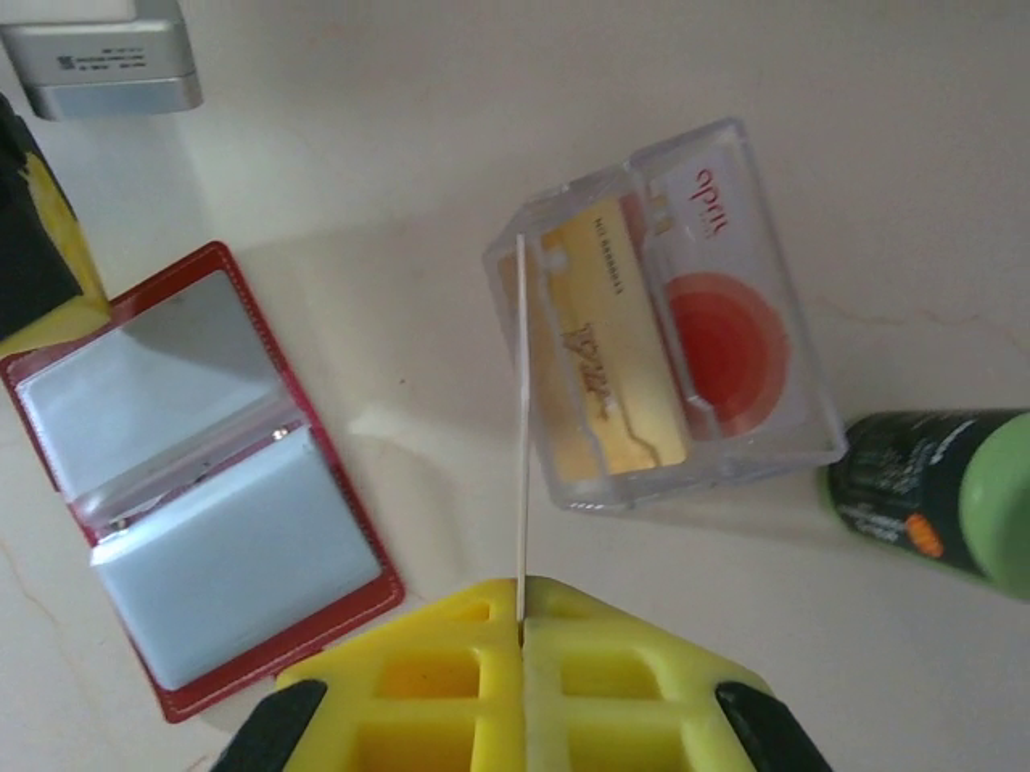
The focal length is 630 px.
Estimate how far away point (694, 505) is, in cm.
23.6
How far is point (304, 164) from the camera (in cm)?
24.9
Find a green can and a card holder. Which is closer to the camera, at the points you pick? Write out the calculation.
Green can: at (927, 483), depth ≈ 16.7 cm
Card holder: at (187, 454), depth ≈ 23.6 cm
Depths: 16.7 < 23.6
Closer: green can
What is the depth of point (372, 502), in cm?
24.1
